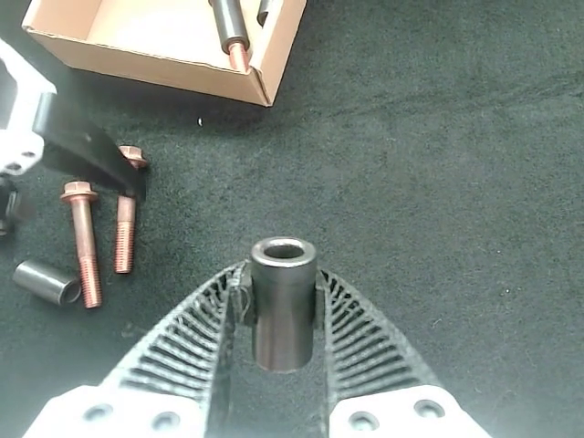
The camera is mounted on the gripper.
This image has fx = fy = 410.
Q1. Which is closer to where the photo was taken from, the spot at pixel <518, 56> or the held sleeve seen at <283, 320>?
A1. the held sleeve seen at <283, 320>

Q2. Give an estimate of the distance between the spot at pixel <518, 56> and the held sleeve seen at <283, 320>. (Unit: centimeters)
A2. 21.9 cm

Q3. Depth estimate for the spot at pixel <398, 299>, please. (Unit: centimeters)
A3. 21.8 cm

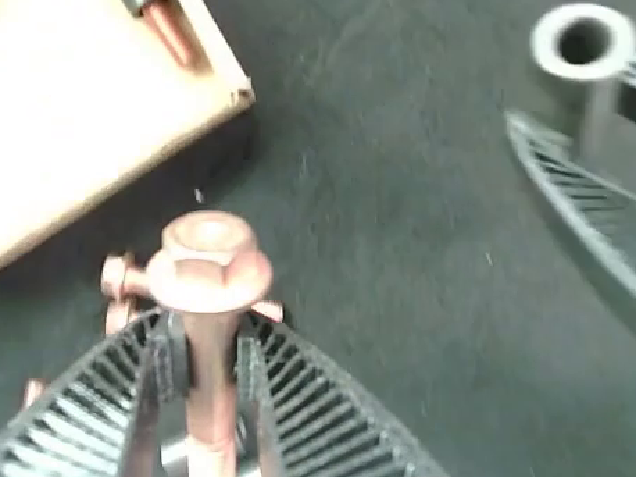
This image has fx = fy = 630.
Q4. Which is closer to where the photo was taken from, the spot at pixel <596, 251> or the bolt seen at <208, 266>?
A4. the bolt seen at <208, 266>

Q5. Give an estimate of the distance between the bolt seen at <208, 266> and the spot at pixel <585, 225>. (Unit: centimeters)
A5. 8.4 cm

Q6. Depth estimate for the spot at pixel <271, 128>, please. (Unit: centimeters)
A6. 24.7 cm

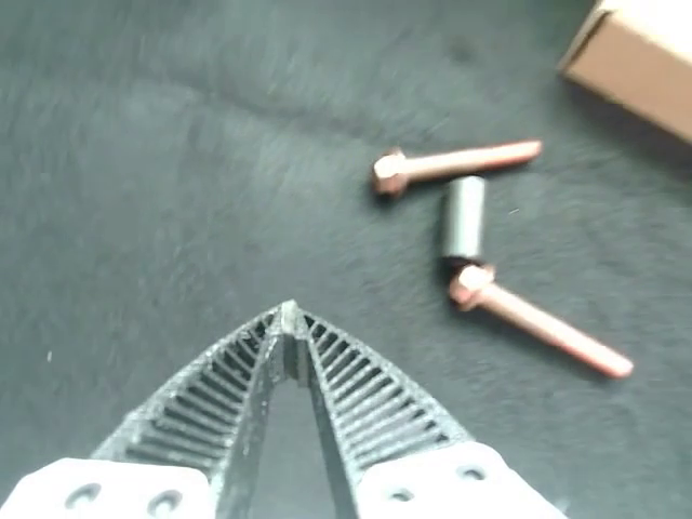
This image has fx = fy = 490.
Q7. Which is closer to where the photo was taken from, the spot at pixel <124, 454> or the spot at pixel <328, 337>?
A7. the spot at pixel <124, 454>

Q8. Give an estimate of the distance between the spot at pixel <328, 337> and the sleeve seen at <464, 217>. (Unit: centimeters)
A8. 10.1 cm

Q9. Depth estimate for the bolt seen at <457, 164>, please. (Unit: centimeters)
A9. 20.0 cm

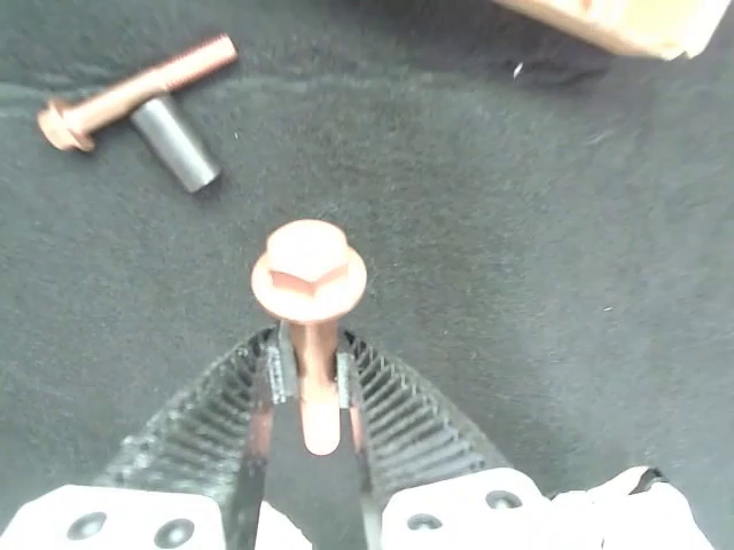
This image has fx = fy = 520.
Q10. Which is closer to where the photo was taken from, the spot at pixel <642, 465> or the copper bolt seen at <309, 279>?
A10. the copper bolt seen at <309, 279>

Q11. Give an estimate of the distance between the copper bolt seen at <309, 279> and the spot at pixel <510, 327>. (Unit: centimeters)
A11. 16.2 cm

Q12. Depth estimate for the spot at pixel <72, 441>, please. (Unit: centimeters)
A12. 25.1 cm

